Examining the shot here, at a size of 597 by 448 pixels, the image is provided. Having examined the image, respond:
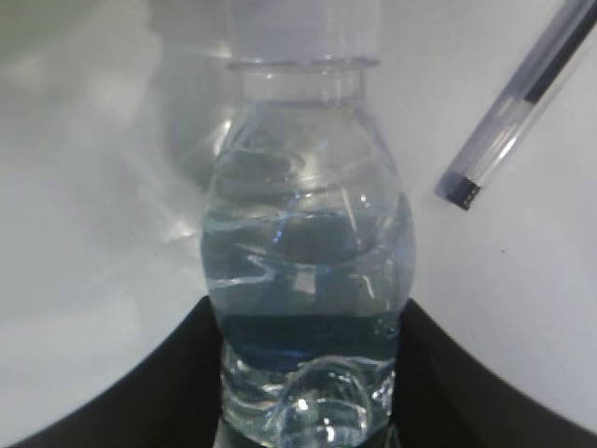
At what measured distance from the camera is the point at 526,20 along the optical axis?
0.134 meters

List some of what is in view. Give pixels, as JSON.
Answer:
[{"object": "clear bottle", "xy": [308, 214]}]

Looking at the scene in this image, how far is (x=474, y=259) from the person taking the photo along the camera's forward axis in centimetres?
16.0

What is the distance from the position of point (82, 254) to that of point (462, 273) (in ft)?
0.411

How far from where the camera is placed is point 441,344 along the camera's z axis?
91 mm

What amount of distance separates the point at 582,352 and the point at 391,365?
113mm

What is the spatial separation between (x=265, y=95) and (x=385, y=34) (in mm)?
38

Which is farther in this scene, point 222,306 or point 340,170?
point 340,170

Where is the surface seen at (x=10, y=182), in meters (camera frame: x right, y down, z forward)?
(-0.083, -0.007, 0.133)

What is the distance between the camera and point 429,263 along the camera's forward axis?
6.23 inches

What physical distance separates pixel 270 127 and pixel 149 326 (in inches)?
3.07

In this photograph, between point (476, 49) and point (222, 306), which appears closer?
point (222, 306)

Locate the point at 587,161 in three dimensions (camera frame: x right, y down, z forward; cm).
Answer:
(9.5, -1.5, 15.2)

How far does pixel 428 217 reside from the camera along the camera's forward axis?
152 mm

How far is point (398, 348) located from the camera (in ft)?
0.350

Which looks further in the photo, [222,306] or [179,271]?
[179,271]

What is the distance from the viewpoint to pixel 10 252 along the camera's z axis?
140mm

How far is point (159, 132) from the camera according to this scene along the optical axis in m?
0.133
